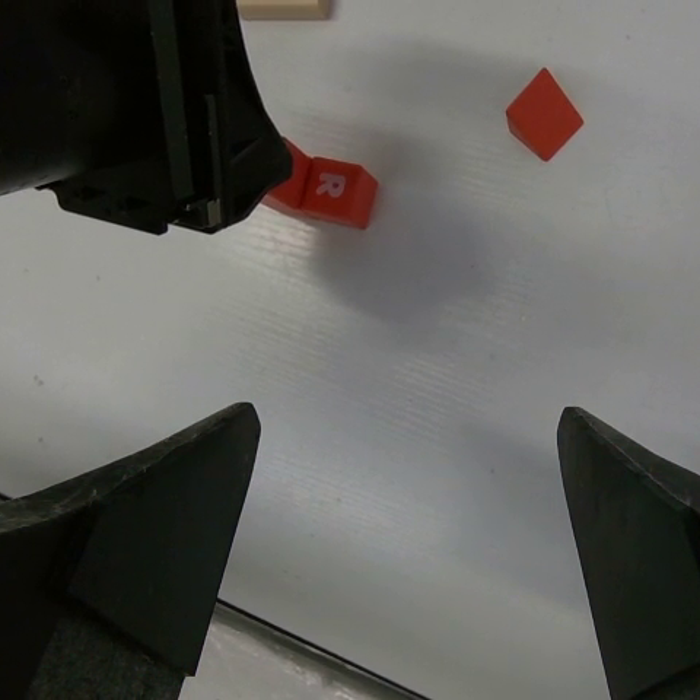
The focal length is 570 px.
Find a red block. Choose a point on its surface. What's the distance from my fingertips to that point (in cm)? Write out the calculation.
Where the fingertips would meet: at (404, 419), depth: about 14.9 cm
Red block: at (546, 120), depth: about 29.8 cm
Ahead = object depth - fingertip depth = 29.8 - 14.9 = 14.9 cm
Right of the fingertips: about 6.8 cm
Down from the fingertips: about -13.7 cm
Straight-line distance = sqrt(ahead^2 + right^2 + down^2) = sqrt(14.9^2 + 6.8^2 + (-13.7)^2) = 21.4 cm
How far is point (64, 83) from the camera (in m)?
0.153
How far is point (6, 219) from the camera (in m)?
0.392
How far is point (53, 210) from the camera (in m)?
0.383
